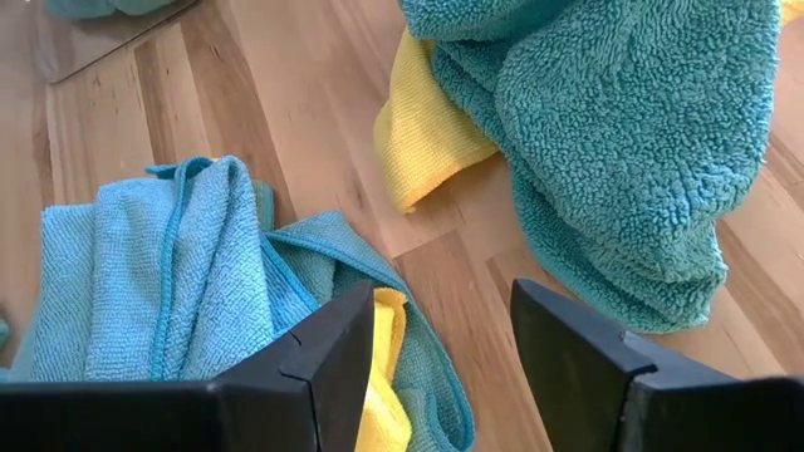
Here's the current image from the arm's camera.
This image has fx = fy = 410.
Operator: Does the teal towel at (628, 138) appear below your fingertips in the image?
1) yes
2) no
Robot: 2
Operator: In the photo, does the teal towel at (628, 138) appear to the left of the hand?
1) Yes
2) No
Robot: 2
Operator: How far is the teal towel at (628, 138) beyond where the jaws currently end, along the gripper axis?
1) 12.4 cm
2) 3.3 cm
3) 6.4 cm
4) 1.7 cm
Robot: 3
